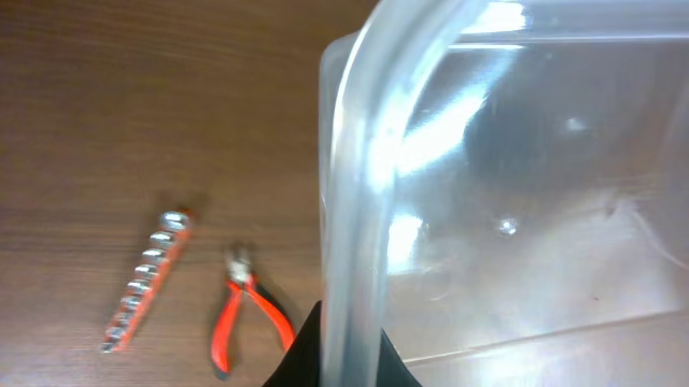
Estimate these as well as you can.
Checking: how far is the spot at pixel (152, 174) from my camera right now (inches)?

11.4

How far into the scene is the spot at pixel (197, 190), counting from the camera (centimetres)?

29.4

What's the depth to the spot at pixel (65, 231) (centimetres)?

27.7

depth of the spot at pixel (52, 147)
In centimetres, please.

27.7

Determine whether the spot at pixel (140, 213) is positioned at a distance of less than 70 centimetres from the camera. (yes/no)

Yes.

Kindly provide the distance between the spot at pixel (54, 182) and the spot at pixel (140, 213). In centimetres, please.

6.9

